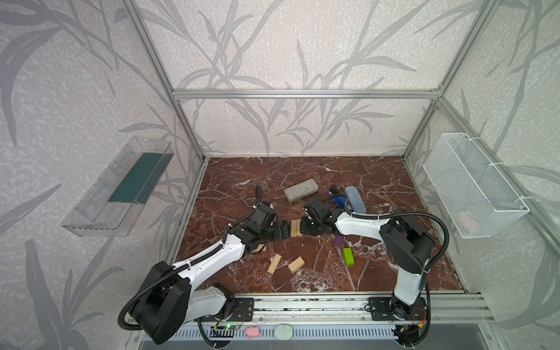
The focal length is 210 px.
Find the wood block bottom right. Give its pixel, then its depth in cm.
(299, 262), 83.8 cm
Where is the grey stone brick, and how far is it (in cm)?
(293, 193), 103.9 cm
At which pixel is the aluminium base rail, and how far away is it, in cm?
(298, 309), 76.3 cm
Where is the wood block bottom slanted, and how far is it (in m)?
(277, 257), 0.863 m
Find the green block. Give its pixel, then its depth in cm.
(348, 253), 86.9 cm
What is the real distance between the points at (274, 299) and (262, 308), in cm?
5.1
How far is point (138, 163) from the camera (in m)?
0.77
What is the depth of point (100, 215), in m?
0.63
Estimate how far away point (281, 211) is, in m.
1.02
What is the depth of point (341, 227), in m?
0.66
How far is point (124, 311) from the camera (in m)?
0.39
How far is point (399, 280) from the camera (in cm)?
60.3
